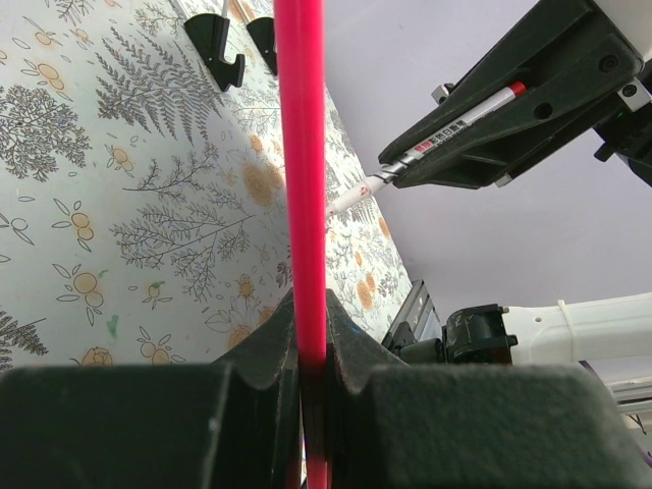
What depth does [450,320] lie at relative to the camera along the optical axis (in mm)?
501

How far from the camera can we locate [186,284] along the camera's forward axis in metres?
0.273

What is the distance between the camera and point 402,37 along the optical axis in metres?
0.704

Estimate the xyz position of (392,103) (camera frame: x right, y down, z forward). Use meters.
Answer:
(0.138, -0.268, 0.736)

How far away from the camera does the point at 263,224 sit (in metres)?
0.380

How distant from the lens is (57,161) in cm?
22.2

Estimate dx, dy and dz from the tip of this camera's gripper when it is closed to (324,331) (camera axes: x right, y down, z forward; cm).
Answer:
(0.3, 0.0, -6.3)

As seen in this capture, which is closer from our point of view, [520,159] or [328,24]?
[520,159]

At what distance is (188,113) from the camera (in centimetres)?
34.1

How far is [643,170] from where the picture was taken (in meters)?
0.290

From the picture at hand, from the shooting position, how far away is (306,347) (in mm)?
87

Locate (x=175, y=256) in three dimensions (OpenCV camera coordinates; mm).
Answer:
(-97, 5, 273)

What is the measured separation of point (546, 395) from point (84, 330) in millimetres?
222

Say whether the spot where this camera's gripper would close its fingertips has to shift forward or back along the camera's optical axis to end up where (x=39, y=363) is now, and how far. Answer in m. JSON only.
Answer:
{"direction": "forward", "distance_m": 0.031}

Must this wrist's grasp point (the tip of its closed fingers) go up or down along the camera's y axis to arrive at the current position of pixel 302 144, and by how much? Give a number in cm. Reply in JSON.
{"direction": "up", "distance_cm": 3.5}

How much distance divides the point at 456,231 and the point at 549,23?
576 millimetres

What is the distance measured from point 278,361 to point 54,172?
0.205m

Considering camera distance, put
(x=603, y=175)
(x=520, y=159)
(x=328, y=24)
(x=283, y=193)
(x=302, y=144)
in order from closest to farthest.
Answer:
(x=302, y=144), (x=520, y=159), (x=283, y=193), (x=603, y=175), (x=328, y=24)

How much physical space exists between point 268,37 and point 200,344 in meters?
0.417

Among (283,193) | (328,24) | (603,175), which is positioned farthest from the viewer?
(328,24)

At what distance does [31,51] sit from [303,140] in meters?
0.257

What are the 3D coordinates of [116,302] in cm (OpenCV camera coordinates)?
(-11.4, 3.0, 22.4)

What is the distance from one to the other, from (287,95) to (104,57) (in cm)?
28.5

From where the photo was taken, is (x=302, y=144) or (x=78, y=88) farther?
(x=78, y=88)

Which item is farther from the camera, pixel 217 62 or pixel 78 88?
pixel 217 62

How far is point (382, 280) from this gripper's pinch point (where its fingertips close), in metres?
0.477

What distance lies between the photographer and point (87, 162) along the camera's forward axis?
23.8 cm
